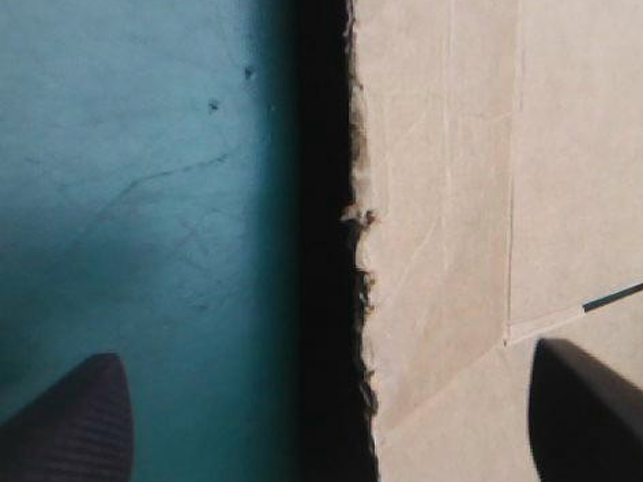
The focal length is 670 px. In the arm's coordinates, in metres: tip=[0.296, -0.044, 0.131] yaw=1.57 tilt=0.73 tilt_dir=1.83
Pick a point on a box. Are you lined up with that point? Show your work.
Box: pixel (545, 130)
Where the gripper would land if it went straight down: (172, 318)
Error right in the image ≈ 0.159 m
Error up in the image ≈ 0.035 m
Image right, in the arm's axes = (cos(yaw), sin(yaw)) = (cos(1.57), sin(1.57)) = (0.001, 1.000)
Image up, in the arm's axes = (-sin(yaw), cos(yaw)) = (-1.000, 0.001)
Move = error right × image right + error up × image up = 0.159 × (0.001, 1.000) + 0.035 × (-1.000, 0.001) = (-0.035, 0.159) m
Goal = tip + move = (0.296, -0.044) + (-0.035, 0.159) = (0.261, 0.115) m
Length of the move = √((-0.035)² + 0.159²) = 0.163 m
Lined up (within 0.02 m)? 0.163 ≥ 0.02, so no
